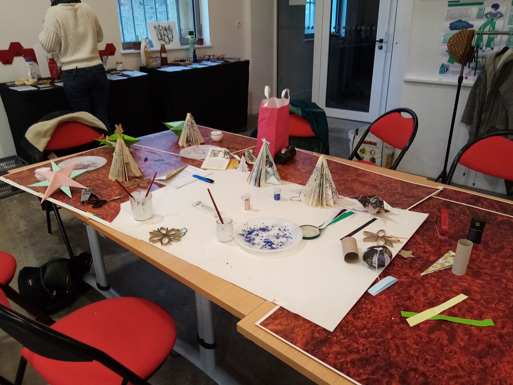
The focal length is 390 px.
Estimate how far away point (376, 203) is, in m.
1.40
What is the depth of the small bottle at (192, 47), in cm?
457.1
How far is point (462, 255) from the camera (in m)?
1.06
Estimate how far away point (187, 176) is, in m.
1.84
